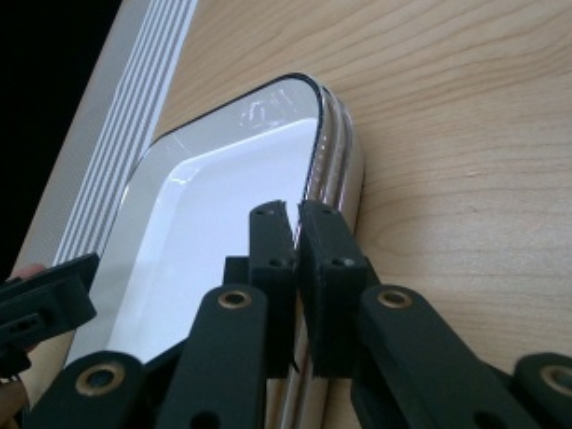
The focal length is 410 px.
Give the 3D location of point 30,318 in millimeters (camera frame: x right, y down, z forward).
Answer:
(-115, 47, 174)

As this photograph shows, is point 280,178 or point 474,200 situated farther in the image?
point 280,178

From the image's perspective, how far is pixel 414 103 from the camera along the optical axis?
14.5 centimetres

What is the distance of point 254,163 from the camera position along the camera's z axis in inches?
7.39

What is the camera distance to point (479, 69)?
131 mm

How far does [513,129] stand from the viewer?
0.383ft

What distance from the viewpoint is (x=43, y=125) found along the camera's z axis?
615mm

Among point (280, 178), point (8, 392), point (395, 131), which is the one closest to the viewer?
point (395, 131)

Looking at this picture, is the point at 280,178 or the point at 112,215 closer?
the point at 280,178

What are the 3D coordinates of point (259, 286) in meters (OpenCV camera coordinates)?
(-0.005, 0.013, 0.075)

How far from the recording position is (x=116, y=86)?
464mm

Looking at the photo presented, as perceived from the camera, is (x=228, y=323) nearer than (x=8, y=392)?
Yes

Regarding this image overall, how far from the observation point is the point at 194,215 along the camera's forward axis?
0.696 ft

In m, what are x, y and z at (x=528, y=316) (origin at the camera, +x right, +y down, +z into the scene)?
(0.056, 0.024, 0.098)

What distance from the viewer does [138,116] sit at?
36.1 centimetres

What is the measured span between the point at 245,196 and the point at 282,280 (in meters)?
0.116

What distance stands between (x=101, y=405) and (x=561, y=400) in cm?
5.6

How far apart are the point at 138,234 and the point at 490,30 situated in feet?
0.624

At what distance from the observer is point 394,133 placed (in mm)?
146

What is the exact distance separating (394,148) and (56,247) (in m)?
0.375

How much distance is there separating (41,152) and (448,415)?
71.3 centimetres

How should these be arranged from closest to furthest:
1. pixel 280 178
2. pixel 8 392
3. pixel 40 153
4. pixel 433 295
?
pixel 433 295, pixel 280 178, pixel 8 392, pixel 40 153

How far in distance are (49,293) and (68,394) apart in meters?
0.151
